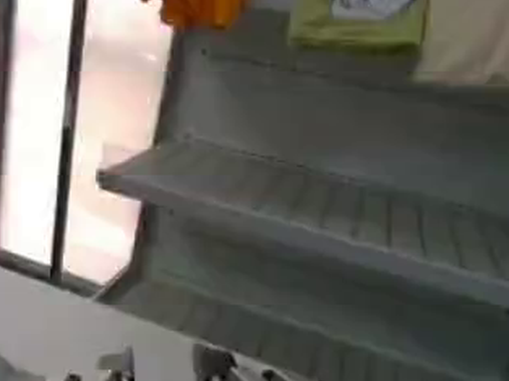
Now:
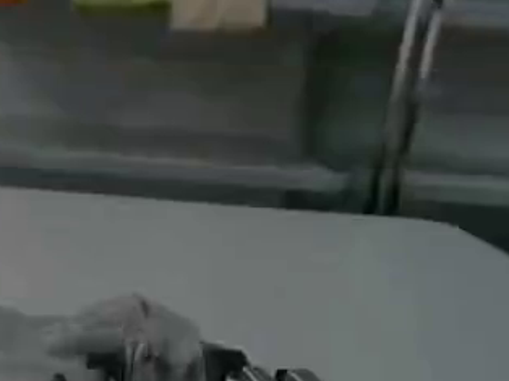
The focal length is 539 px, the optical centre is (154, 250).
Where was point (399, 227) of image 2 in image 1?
out of view
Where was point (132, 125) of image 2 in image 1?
[344, 176]
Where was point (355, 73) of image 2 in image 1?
out of view
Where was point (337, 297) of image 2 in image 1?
out of view
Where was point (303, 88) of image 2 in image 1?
out of view
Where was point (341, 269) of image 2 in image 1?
out of view
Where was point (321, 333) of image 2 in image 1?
out of view
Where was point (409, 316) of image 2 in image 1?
out of view
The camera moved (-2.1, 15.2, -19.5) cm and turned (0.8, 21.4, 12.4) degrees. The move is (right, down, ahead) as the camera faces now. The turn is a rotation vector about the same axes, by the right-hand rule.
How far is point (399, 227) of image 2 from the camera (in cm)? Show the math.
In image 1: out of view, so can't triangulate
Depth by eye ≈ 59.6 cm
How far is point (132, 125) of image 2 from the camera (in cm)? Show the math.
In image 1: (344, 176)
Lens distortion: small
With the camera's turn undone = (344, 176) rotated by (-0.8, -21.4, -12.4) degrees = (119, 171)
Disparity in y = 171 − 125 = 46 px
Pixels from centre = 171 − 250 = -79 px
Depth = (focal length × move down − pixels from centre × move ahead) / disparity = (539 × 15.2 − (-79) × (-19.5)) / 46 = (8192.8 − 1540.5) / 46 = 6652.3 / 46 = 144.6 cm
